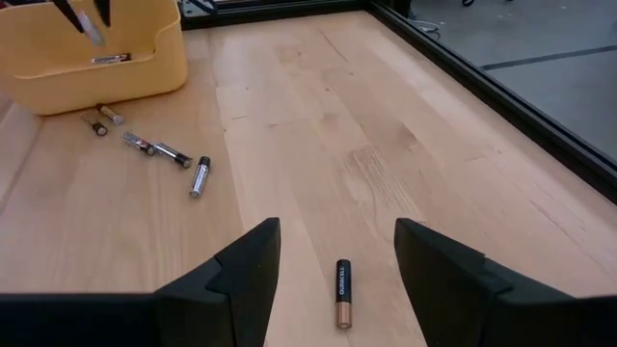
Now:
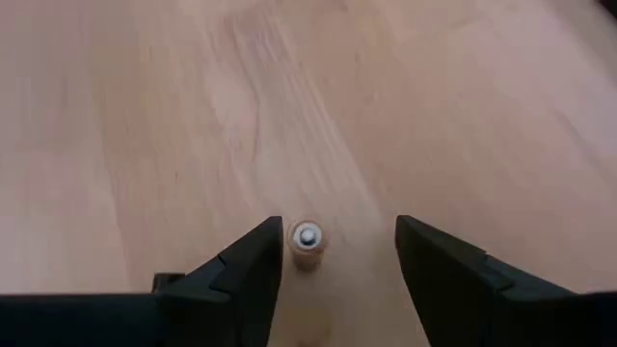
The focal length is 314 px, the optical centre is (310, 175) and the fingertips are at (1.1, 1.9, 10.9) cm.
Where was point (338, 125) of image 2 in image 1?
[415, 203]
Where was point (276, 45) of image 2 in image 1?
[378, 166]
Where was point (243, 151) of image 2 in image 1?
[368, 212]
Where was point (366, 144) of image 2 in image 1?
[431, 212]
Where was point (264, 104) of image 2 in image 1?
[376, 191]
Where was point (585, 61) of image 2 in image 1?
[552, 183]
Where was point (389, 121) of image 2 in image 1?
[442, 204]
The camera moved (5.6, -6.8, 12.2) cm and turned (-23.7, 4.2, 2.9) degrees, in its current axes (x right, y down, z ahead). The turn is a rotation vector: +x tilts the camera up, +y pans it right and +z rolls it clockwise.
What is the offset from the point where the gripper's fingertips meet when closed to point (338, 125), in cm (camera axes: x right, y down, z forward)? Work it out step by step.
In image 1: (415, 203)
Lens distortion: small
Corrected for the turn = (415, 203) rotated by (23.7, -4.2, -2.9) degrees = (392, 65)
Parallax in y = 65 - 125 = -60 px
Pixels from centre = 65 - 175 = -110 px
Depth = (focal length * move down - pixels from centre * move ahead) / parallax = (314 * (-6.8) - (-110) * 12.2) / (-60) = (-2135.2 - (-1342)) / (-60) = -793.2 / (-60) = 13.2 cm
Right of the camera = (x - centre x) * depth / focal length = (338 - 310) * 13.2 / 314 = 1.2 cm
Down from the camera = (y - centre y) * depth / focal length = (125 - 175) * 13.2 / 314 = -2.1 cm
From the fingertips = (right, down, depth) - fingertips = (1.2, -2.1, 13.2) - (1.1, 1.9, 10.9) = (0.1, -4.0, 2.3) cm
Between the fingers? no
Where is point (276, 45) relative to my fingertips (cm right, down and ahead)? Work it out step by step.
In image 1: (378, 166)
Lens distortion: small
Corrected for the turn = (378, 166) rotated by (23.7, -4.2, -2.9) degrees = (356, 24)
Parallax in x = 356 - 276 = 80 px
Pixels from centre = 356 - 310 = 46 px
Depth = (focal length * move right - pixels from centre * move ahead) / parallax = (314 * 5.6 - 46 * 12.2) / 80 = (1758.4 - 561.2) / 80 = 1197.2 / 80 = 15.0 cm
Right of the camera = (x - centre x) * depth / focal length = (276 - 310) * 15.0 / 314 = -1.6 cm
Down from the camera = (y - centre y) * depth / focal length = (45 - 175) * 15.0 / 314 = -6.2 cm
From the fingertips = (right, down, depth) - fingertips = (-1.6, -6.2, 15.0) - (1.1, 1.9, 10.9) = (-2.7, -8.1, 4.1) cm
Between the fingers? no
